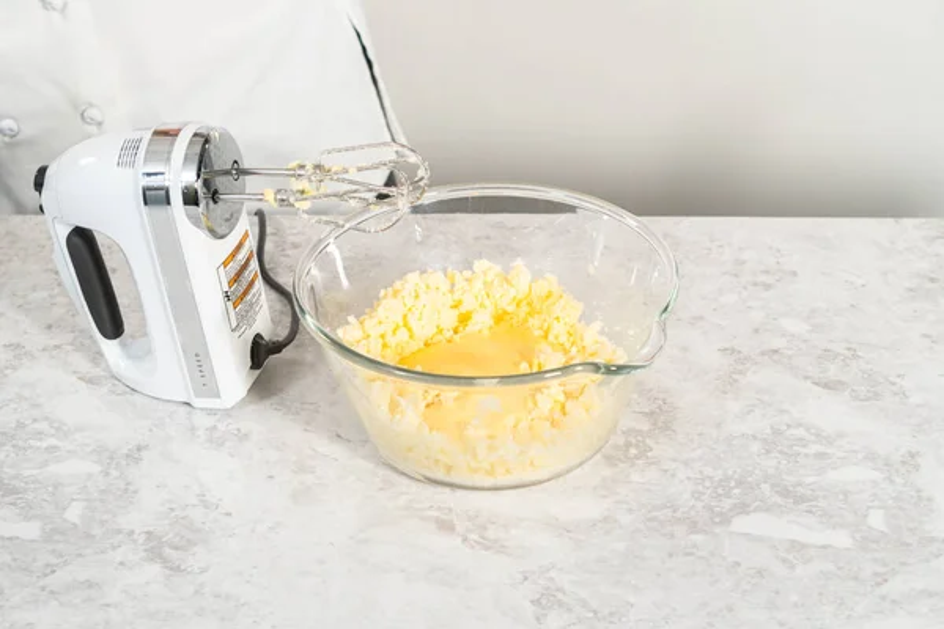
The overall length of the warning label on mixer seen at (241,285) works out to 3 in.
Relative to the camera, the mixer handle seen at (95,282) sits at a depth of 41 in.
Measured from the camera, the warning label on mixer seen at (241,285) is 41 in away.
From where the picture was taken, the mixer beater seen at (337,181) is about 40 in away.
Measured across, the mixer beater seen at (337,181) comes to 2 in.
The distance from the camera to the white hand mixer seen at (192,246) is 39 in.
